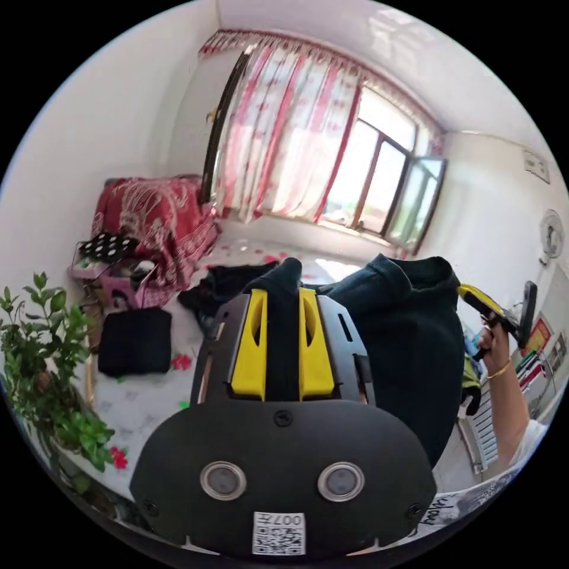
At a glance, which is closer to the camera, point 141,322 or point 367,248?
point 141,322

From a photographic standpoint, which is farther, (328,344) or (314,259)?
(314,259)

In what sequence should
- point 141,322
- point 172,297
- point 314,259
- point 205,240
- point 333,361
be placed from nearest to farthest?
point 333,361 → point 141,322 → point 172,297 → point 205,240 → point 314,259

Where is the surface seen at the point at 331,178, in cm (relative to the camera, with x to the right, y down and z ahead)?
(44.5, -110.3, 141.0)

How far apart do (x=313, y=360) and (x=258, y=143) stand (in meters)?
1.618

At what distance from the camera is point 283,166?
1.271 m

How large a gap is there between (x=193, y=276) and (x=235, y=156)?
42.57 inches

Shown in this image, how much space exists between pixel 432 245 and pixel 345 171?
1.390 metres

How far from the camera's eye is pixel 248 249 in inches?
55.88

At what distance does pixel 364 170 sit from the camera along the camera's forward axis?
1524 millimetres

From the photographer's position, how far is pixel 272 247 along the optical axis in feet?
5.191

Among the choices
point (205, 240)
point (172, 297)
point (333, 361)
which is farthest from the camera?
point (205, 240)

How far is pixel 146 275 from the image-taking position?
0.523 meters

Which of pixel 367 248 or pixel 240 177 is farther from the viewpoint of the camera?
pixel 367 248

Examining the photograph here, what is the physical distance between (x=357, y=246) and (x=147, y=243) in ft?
6.365

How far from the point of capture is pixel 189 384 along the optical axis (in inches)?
15.85

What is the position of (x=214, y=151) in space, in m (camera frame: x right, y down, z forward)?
(-0.453, -0.866, 0.777)

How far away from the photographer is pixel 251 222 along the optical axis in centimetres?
147.8

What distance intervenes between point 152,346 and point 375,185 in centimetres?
247.9

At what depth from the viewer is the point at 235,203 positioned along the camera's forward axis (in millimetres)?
1369

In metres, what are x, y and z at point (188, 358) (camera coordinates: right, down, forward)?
(-0.329, 0.234, 0.477)

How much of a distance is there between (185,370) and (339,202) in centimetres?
204.1

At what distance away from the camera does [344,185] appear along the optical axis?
1.610 meters
